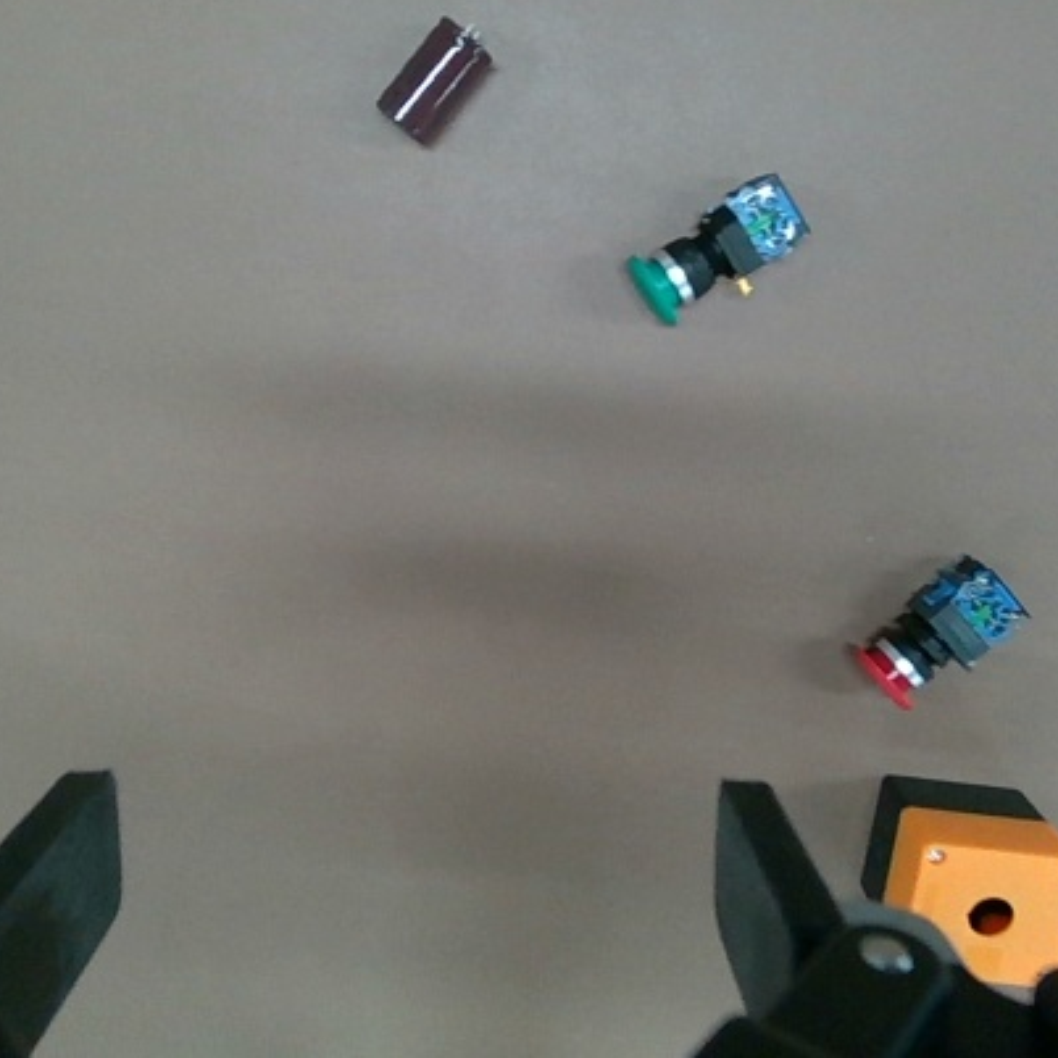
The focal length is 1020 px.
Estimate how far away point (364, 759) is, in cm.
55.4
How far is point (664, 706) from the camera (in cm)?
54.0
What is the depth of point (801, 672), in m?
0.532
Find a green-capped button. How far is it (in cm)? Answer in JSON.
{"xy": [719, 248], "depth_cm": 46.7}
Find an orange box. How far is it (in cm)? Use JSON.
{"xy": [975, 880], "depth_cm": 48.3}
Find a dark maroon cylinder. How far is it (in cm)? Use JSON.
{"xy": [435, 82], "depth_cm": 46.0}
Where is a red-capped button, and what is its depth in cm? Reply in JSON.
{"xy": [935, 632], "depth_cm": 50.2}
